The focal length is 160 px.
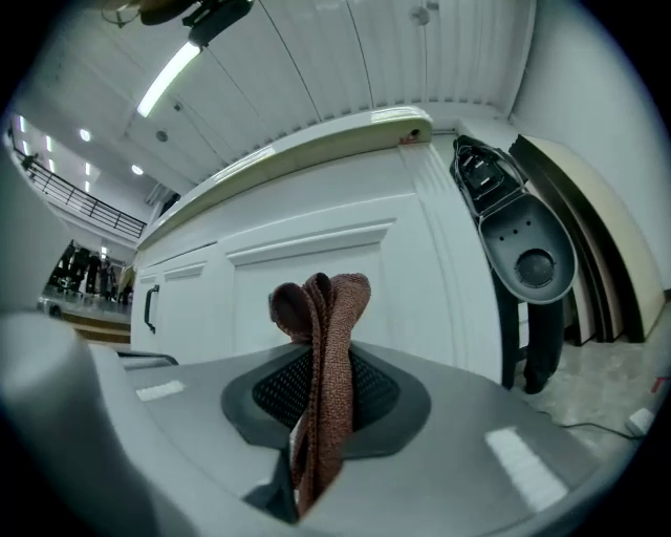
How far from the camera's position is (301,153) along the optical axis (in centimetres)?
20.0

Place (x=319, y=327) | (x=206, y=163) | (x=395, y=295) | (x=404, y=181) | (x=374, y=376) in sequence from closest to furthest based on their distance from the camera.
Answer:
(x=374, y=376) < (x=319, y=327) < (x=395, y=295) < (x=404, y=181) < (x=206, y=163)

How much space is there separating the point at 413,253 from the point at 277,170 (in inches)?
9.13

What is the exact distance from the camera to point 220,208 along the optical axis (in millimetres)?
265

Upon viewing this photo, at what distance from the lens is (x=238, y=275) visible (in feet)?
0.652

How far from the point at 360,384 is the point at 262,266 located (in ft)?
0.552

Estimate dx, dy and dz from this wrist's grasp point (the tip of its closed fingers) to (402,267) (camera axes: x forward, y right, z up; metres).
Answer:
(0.033, 0.070, 0.049)

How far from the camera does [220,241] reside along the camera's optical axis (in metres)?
0.223

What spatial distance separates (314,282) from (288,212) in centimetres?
13.6

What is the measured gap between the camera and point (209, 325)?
0.191 metres

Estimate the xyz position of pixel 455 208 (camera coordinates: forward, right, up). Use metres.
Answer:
(0.139, 0.128, 0.059)

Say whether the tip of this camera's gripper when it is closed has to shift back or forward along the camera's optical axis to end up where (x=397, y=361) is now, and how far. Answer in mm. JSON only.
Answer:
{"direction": "back", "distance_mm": 39}

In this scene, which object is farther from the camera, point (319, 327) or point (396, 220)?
point (396, 220)

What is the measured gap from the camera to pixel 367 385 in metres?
0.070

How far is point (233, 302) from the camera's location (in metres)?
0.188

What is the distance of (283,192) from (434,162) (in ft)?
0.695

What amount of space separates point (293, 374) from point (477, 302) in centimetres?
15.7

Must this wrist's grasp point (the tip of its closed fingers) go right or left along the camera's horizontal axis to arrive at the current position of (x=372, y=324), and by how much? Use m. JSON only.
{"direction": "right", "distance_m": 0.042}

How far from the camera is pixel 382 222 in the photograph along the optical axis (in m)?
0.153

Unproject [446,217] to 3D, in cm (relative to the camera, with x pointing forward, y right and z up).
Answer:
(13.9, 11.4, 4.8)

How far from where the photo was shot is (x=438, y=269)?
129 millimetres

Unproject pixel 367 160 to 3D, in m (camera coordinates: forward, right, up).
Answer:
(0.191, 0.045, 0.141)

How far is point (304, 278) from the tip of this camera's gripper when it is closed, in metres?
0.078

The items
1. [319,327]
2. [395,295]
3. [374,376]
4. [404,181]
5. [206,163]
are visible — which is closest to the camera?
[374,376]

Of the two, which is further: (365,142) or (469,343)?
(365,142)

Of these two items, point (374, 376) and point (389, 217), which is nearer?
point (374, 376)

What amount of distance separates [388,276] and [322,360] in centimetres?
9.3
